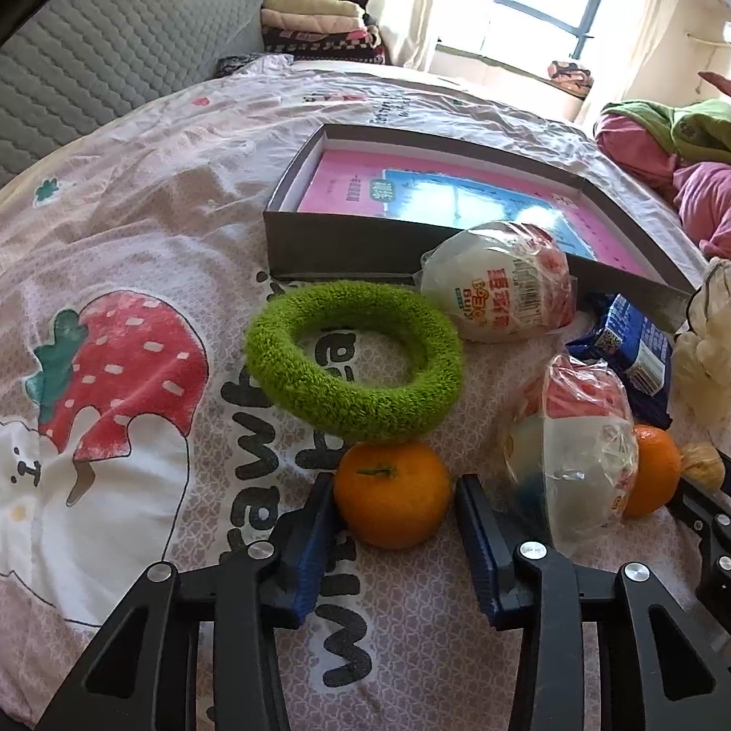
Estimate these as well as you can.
Tell me how wide the small orange at (x=392, y=491) is. (Unit: metres) Reply in plain English. Answer: Best guess: 0.035 meters.
i need the depth for the box
(Unit: metres) Reply in plain English. Answer: It's about 0.224 meters away.
